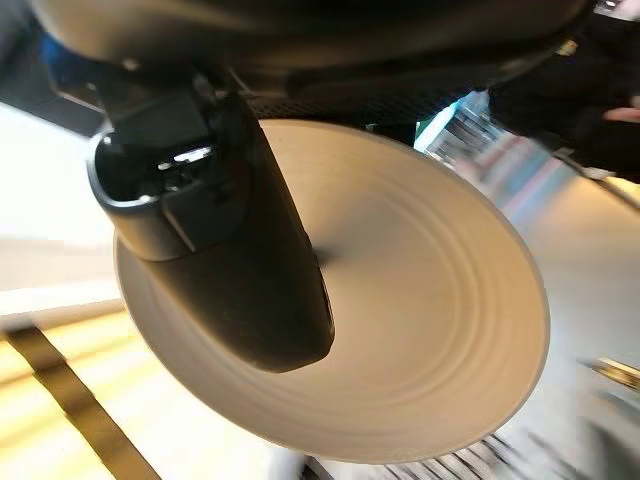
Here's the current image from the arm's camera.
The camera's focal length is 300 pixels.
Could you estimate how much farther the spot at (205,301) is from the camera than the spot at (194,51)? 1.0 in.
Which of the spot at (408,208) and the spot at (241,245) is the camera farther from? The spot at (408,208).
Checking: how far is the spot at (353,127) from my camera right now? 3.7 in.
